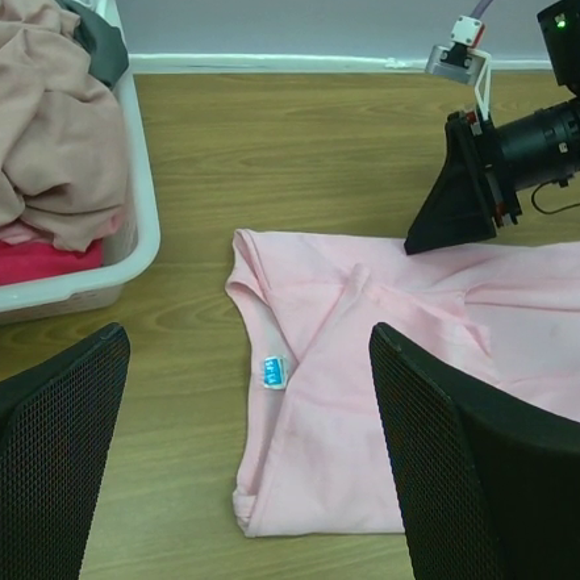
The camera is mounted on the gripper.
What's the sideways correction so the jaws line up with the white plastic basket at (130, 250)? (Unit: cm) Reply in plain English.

Measured sideways from the fingers, the position of the white plastic basket is 8.8 cm to the left.

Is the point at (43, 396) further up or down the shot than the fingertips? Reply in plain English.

In the shot, the point at (43, 396) appears further down.

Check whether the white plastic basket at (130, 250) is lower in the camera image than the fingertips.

No.

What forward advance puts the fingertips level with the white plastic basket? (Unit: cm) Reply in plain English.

Along the tool axis, the white plastic basket sits beyond the tool tip by 15.8 cm.

